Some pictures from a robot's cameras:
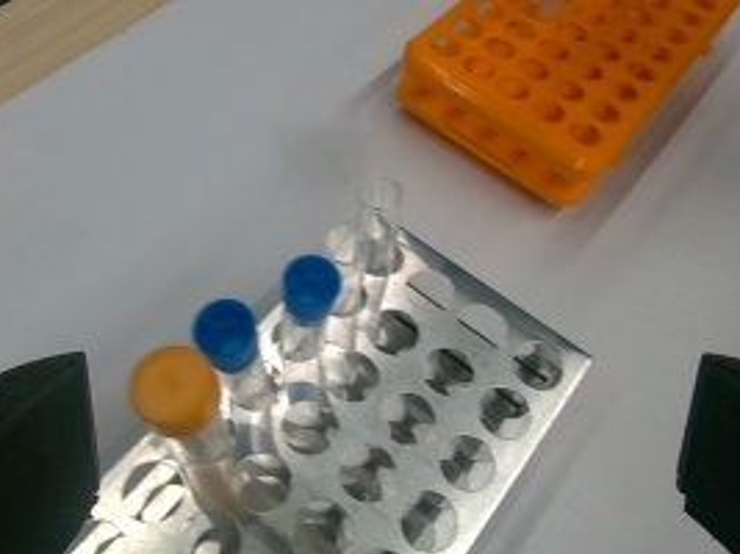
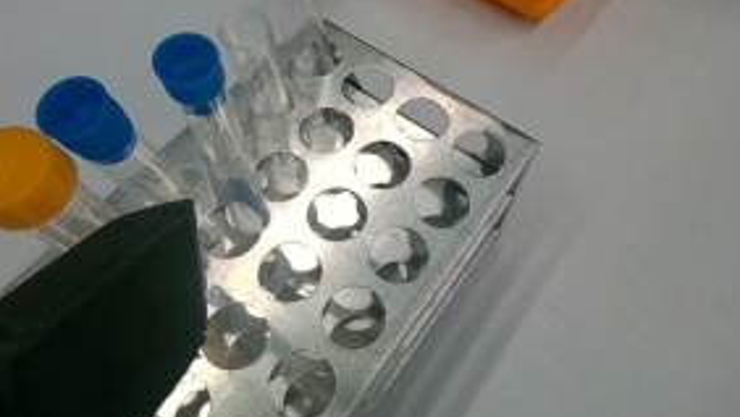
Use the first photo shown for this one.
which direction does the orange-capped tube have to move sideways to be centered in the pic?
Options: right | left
right
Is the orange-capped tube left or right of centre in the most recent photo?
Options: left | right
left
